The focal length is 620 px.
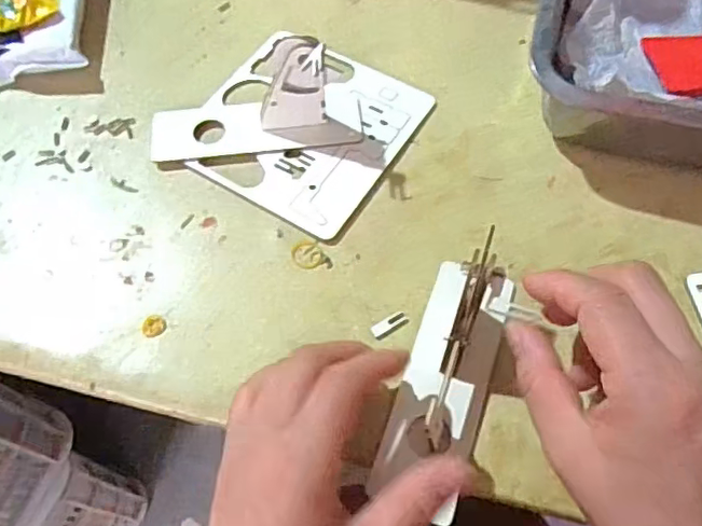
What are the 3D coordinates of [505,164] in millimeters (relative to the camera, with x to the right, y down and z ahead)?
(106, -68, 427)

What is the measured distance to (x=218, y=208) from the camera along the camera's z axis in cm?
41.2

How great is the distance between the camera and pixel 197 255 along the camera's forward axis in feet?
1.295

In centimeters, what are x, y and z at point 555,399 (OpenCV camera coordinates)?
(9.0, 6.0, 27.8)

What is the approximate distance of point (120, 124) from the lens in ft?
1.476

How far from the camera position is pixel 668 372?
0.783ft

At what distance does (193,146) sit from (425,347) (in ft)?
0.705

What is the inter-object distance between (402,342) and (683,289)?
0.566 ft

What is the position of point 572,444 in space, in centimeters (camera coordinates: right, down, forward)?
(9.3, 7.7, 26.8)

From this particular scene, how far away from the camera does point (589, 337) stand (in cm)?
25.8

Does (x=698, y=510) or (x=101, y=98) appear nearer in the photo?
(x=698, y=510)

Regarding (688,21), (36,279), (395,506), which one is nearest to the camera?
(395,506)

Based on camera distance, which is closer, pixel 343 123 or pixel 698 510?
pixel 698 510

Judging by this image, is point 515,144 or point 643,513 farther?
point 515,144

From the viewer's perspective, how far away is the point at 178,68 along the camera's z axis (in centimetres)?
47.4

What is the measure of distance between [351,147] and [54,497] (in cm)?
59.3

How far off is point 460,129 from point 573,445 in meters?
0.246

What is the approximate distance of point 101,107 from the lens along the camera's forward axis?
0.458 m

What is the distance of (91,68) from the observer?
0.473m

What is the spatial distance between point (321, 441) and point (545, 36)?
0.280 metres

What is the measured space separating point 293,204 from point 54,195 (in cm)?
16.5

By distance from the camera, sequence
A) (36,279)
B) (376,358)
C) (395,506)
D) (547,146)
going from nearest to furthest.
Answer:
(395,506)
(376,358)
(36,279)
(547,146)

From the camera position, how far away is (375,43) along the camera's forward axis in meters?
0.482
